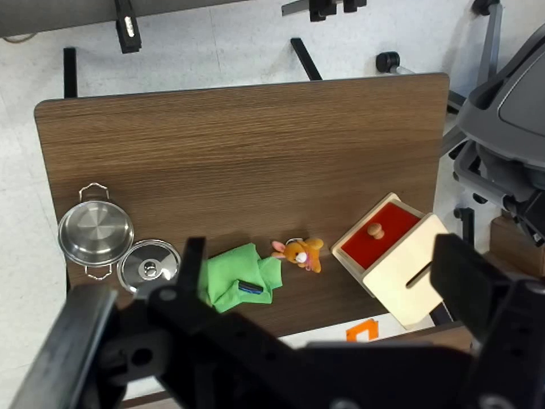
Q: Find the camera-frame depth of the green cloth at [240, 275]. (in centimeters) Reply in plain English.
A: In this image, the depth of the green cloth at [240, 275] is roughly 65.9 centimetres.
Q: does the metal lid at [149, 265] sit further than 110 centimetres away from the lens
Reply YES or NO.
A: NO
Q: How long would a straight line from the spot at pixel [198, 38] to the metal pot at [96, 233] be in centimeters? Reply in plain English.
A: A straight line from the spot at pixel [198, 38] to the metal pot at [96, 233] would be 82.3 centimetres long.
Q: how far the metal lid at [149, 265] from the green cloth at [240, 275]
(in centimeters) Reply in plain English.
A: The distance from the metal lid at [149, 265] to the green cloth at [240, 275] is 14.2 centimetres.
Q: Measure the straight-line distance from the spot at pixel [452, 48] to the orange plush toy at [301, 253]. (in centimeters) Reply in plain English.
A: The straight-line distance between the spot at pixel [452, 48] and the orange plush toy at [301, 253] is 117.2 centimetres.
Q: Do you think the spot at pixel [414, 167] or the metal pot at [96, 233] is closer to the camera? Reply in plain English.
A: Comparing the spot at pixel [414, 167] and the metal pot at [96, 233], the smaller distance from the camera belongs to the metal pot at [96, 233].
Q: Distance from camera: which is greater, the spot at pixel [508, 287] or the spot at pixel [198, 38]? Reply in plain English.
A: In this photo, of the spot at pixel [508, 287] and the spot at pixel [198, 38], the more distant one is the spot at pixel [198, 38].
